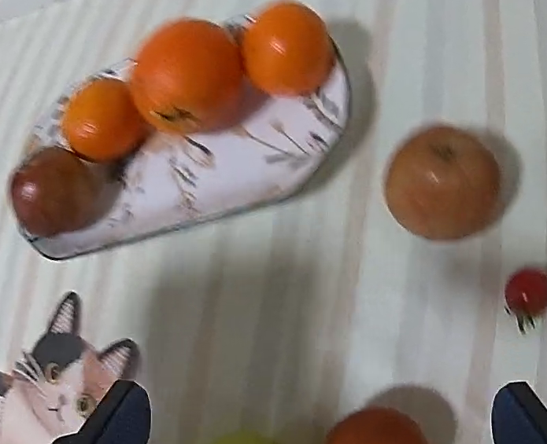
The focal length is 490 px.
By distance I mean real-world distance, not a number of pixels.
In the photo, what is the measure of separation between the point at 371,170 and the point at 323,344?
0.367 feet

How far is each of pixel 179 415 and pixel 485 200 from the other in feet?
0.73

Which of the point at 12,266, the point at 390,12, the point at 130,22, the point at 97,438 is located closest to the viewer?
the point at 97,438

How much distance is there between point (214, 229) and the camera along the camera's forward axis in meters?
0.32

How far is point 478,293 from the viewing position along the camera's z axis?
254 mm

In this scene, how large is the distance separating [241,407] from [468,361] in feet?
0.45

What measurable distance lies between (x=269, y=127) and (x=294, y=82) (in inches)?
1.79

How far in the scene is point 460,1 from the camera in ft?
1.06

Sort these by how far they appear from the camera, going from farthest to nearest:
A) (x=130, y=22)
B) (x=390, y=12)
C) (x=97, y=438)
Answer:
1. (x=130, y=22)
2. (x=390, y=12)
3. (x=97, y=438)

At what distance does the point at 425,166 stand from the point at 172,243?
18.0 cm

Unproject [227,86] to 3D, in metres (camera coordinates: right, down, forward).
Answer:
(-0.029, -0.085, 0.297)

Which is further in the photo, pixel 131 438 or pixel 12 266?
pixel 12 266

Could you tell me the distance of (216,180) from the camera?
326 millimetres

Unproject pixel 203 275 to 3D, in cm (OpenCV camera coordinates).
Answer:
(-4.6, 3.4, 31.5)

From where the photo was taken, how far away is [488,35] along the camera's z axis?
0.31m

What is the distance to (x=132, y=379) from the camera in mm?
308

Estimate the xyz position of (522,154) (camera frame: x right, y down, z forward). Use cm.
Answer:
(15.2, -4.4, 27.1)

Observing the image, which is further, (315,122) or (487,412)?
(315,122)

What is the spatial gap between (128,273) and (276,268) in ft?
0.37

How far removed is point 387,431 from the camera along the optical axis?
20.6cm

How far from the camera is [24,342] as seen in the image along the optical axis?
1.153 ft

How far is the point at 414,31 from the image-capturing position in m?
0.33
